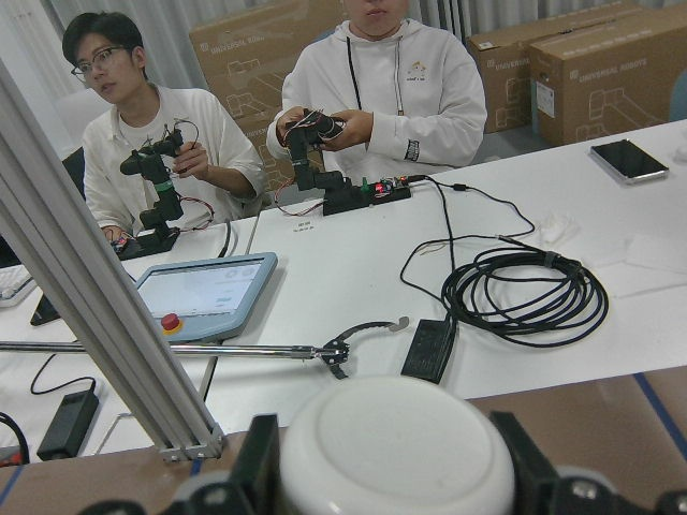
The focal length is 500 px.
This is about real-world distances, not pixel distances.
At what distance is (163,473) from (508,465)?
52.4 cm

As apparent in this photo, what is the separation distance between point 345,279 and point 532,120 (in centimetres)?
231.3

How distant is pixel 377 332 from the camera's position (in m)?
0.77

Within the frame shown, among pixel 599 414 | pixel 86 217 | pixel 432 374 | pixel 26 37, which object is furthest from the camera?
pixel 26 37

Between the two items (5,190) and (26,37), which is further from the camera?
(26,37)

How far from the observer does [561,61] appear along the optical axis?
2.31m

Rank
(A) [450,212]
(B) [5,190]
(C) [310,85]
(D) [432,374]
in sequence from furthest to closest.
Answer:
1. (C) [310,85]
2. (A) [450,212]
3. (D) [432,374]
4. (B) [5,190]

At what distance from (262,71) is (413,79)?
5.277ft

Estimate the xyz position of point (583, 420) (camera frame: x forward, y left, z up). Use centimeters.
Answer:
(48.8, -23.3, -15.9)

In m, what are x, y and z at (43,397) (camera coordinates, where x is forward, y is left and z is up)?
(0.816, 0.496, -0.230)

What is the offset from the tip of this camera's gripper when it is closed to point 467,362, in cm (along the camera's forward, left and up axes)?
(51.8, -15.3, -8.4)

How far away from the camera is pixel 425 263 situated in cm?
87.9

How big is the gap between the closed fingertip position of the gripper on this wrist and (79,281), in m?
0.35

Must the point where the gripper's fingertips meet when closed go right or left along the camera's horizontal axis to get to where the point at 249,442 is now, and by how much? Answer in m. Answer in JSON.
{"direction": "left", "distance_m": 0.038}

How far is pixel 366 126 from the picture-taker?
1251mm

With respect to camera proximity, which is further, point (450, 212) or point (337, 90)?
point (337, 90)

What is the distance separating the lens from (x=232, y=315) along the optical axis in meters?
0.83

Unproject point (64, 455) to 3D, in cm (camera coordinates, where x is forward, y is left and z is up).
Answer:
(69.2, 39.1, -27.6)

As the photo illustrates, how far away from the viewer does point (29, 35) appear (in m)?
2.95

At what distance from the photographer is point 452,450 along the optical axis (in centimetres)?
12.6

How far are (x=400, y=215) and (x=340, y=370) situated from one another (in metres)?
0.43

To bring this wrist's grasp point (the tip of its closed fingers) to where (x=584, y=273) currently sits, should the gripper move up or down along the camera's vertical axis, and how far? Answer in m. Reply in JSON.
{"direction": "up", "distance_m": 0.035}

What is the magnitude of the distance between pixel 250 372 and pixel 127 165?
0.59 metres

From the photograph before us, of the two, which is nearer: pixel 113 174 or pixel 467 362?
pixel 467 362

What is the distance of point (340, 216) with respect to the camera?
1.08 metres

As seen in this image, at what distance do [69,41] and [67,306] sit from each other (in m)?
1.15

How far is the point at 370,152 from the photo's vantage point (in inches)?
51.71
